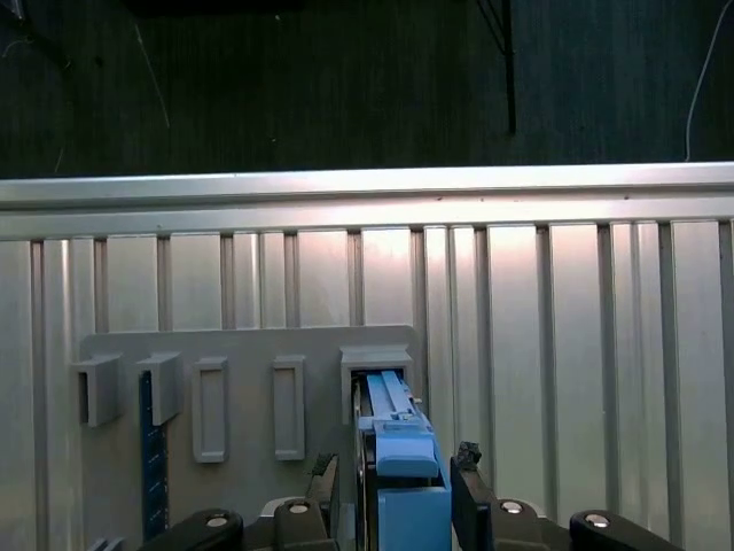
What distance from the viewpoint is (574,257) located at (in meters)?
0.29

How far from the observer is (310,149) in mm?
1098

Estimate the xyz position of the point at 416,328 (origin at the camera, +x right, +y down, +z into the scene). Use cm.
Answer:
(3.1, 3.0, 28.2)

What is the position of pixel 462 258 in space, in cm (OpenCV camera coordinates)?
(6.0, -1.4, 28.6)

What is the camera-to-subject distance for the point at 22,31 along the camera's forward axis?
3.100 feet

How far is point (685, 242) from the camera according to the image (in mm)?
288

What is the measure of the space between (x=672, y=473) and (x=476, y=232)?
19.9 cm

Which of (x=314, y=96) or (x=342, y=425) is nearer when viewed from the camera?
(x=342, y=425)

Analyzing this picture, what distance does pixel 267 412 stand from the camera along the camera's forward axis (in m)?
0.27

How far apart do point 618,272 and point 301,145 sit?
3.048ft

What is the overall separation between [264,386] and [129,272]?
0.361 feet

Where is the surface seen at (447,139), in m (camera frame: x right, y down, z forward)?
(0.198, -0.346, 1.112)

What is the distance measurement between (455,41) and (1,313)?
113.2 centimetres

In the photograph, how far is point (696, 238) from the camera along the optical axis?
0.29 metres

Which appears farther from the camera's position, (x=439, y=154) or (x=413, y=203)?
(x=439, y=154)

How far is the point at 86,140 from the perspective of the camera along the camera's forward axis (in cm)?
109.3

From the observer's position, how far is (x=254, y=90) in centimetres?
109.8

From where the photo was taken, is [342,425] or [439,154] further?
[439,154]

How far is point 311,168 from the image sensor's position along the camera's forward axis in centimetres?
110.2

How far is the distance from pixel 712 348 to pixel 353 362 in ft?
0.77

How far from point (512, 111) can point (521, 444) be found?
102.0 centimetres
